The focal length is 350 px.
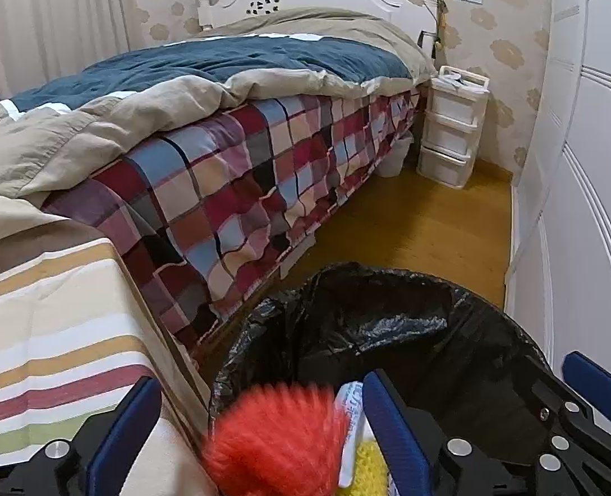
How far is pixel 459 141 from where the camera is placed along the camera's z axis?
150.7 centimetres

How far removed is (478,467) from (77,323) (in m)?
0.198

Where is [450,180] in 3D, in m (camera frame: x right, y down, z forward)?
(0.740, -0.353, 1.620)

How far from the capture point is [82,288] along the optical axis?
18.2 centimetres

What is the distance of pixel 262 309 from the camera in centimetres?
25.9

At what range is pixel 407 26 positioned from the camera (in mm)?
1520

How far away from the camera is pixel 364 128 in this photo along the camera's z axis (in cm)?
99.8

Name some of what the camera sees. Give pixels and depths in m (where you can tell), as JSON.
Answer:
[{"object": "checked quilt", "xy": [245, 179], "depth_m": 0.570}, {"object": "black liner", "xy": [396, 302], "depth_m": 0.304}, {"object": "red foam net", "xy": [279, 453]}]

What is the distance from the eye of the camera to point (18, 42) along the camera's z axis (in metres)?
1.102

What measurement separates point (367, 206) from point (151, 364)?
135.5 cm

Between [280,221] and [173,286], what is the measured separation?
28.9cm

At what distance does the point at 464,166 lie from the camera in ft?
5.074

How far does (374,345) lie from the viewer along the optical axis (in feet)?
0.970

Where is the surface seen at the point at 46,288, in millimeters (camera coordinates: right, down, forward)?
(-170, 22, 179)

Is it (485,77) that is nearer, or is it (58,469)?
(58,469)

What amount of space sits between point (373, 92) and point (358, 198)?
614 mm

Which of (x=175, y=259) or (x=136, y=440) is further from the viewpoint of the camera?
(x=175, y=259)

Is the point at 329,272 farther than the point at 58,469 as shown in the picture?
Yes
